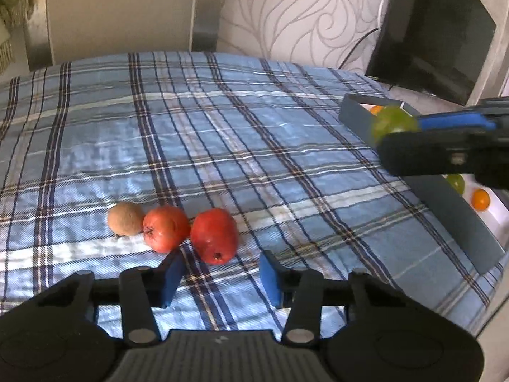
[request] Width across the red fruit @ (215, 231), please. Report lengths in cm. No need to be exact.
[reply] It's about 3cm across.
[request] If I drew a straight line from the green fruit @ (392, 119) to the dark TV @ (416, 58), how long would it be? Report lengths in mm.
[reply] It comes to 869mm.
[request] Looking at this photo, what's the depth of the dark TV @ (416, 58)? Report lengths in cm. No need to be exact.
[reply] Its depth is about 62cm.
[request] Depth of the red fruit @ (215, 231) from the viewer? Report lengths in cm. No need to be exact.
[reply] It's about 16cm away.
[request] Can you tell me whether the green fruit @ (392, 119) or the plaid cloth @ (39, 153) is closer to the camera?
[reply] The green fruit is the nearer one.
